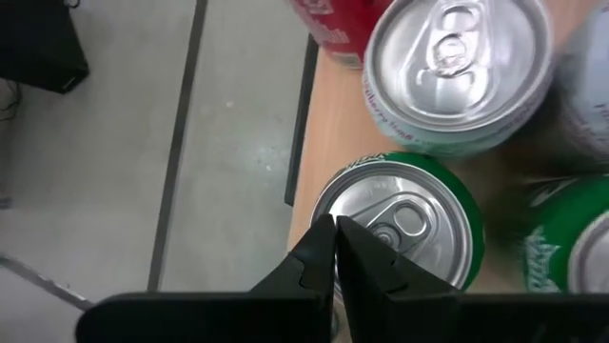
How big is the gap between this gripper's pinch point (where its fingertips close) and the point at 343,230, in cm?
1.9

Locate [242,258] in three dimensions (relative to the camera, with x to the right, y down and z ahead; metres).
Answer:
(-0.290, 0.375, 1.372)

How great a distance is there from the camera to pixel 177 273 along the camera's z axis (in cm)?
149.6

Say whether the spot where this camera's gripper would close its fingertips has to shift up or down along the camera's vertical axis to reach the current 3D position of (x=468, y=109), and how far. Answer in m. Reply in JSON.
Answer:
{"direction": "up", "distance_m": 0.039}

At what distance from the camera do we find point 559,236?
0.09 meters

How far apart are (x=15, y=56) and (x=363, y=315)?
2.16 m

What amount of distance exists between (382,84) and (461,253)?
0.201 feet

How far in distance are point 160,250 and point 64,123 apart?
1.06 metres

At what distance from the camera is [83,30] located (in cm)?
183.1

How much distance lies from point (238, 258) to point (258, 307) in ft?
4.68

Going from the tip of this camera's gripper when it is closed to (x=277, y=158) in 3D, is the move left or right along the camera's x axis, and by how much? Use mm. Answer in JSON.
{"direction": "left", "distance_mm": 139}

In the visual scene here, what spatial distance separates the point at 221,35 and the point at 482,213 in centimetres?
154.2

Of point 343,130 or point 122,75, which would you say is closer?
point 343,130

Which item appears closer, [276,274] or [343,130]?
[276,274]

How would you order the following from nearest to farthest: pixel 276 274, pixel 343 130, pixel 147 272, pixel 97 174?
pixel 276 274, pixel 343 130, pixel 147 272, pixel 97 174

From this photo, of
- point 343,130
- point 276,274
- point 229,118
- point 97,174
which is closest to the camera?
point 276,274

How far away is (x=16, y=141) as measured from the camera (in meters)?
2.02

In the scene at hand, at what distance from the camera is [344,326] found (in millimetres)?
226

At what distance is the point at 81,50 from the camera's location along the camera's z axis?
5.970ft

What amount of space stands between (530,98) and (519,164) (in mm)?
114

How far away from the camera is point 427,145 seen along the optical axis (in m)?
0.11

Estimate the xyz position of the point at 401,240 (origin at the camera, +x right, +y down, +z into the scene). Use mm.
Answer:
(31, 22, 101)

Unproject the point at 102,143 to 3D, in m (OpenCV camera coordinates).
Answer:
(-1.160, -0.175, 1.729)

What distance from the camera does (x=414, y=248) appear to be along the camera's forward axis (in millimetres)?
100

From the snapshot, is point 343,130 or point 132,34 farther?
point 132,34

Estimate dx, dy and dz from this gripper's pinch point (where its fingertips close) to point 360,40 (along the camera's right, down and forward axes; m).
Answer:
(0.021, -0.098, 0.071)

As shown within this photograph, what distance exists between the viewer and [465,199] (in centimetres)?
10.4
